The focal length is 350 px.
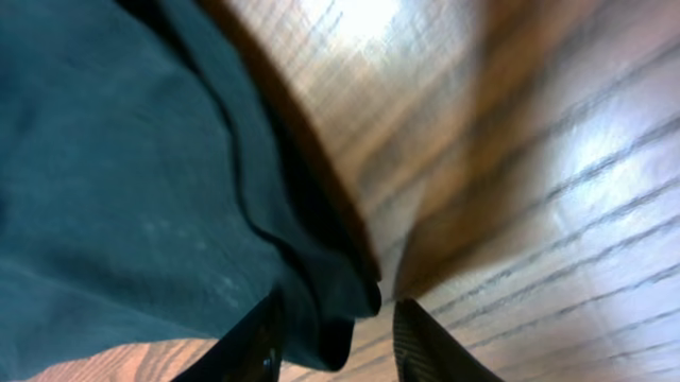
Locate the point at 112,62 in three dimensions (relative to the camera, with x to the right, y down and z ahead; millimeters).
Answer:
(-50, -29, 76)

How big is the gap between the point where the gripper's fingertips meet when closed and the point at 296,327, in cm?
1.7

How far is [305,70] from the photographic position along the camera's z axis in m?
0.07

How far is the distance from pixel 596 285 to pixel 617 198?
2.5cm

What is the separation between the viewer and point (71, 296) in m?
0.14

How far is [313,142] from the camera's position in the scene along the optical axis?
0.262 ft

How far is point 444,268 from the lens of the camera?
0.293 ft

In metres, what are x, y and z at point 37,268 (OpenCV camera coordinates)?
(-0.118, 0.031, 0.135)

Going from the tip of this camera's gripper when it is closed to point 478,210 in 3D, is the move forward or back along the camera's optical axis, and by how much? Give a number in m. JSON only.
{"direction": "back", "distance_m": 0.017}

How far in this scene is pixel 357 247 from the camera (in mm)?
94

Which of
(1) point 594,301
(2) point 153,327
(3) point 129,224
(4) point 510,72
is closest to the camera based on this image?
(4) point 510,72

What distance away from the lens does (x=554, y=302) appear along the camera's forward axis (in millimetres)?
85

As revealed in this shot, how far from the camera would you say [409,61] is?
64 millimetres

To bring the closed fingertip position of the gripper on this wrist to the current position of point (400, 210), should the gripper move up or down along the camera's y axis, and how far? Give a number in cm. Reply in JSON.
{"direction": "up", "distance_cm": 3.0}

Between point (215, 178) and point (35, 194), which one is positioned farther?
point (35, 194)

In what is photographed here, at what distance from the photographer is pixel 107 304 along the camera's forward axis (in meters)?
0.14

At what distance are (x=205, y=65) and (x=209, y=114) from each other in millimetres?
11

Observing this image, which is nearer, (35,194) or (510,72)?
(510,72)

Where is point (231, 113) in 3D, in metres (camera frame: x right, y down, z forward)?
(-0.023, -0.017, 0.076)

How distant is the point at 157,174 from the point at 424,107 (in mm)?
71

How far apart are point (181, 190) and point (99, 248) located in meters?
0.05

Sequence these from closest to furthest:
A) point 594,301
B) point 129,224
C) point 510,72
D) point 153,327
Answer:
point 510,72
point 594,301
point 129,224
point 153,327

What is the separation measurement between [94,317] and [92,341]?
0.02 meters

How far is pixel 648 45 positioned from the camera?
0.175 ft

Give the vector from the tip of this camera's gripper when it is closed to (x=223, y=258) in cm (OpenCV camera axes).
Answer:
(-3.4, -1.4, 0.9)

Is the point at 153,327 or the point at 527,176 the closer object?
the point at 527,176
